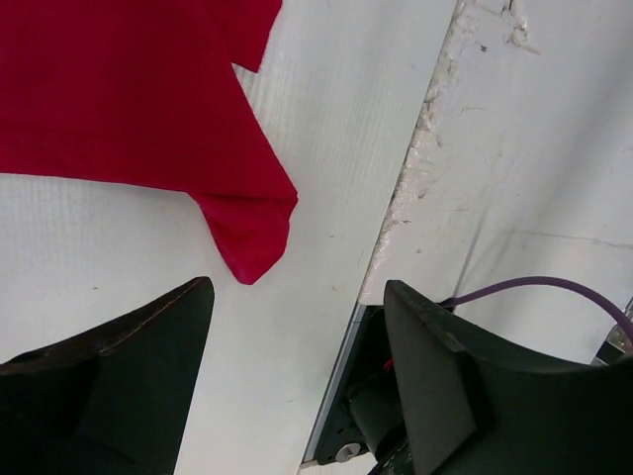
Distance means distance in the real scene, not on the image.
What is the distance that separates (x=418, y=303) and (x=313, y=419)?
0.989 ft

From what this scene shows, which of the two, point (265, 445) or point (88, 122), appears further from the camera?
point (265, 445)

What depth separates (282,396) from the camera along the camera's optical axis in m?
0.34

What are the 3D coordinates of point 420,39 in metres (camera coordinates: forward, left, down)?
(0.242, -0.068, -0.129)

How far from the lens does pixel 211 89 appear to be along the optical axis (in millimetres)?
201

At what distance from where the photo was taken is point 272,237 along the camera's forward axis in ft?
0.83

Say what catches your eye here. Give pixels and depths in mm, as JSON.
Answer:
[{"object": "red cloth", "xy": [246, 234], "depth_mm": 244}]

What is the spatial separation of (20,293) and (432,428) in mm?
225

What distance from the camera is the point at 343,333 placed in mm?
337

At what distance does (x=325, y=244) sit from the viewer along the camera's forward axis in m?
0.28

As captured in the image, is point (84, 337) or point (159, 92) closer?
point (84, 337)

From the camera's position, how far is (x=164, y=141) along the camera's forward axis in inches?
8.06

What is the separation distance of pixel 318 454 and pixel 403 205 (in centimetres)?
27.9

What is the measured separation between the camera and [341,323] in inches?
12.97

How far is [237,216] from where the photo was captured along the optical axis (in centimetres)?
23.6

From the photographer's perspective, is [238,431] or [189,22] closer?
[189,22]

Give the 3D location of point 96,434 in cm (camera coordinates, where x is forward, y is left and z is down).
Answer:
(7.2, 4.1, 3.6)

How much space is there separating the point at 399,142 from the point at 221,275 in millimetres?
153
